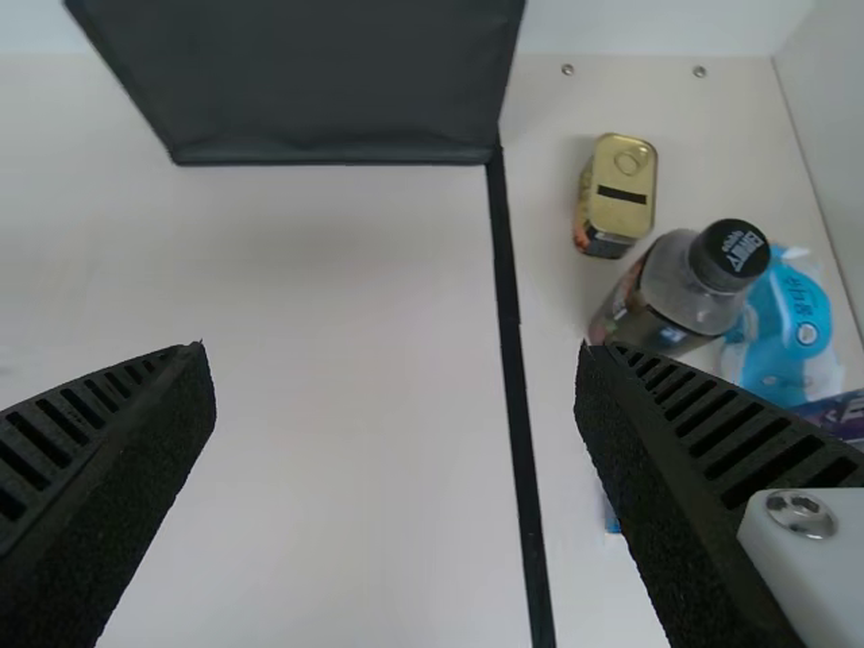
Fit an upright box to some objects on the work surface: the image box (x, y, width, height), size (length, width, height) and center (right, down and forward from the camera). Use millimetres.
1. gold tin can: [574, 134, 83, 125], [106, 62, 48], [159, -108, 472] mm

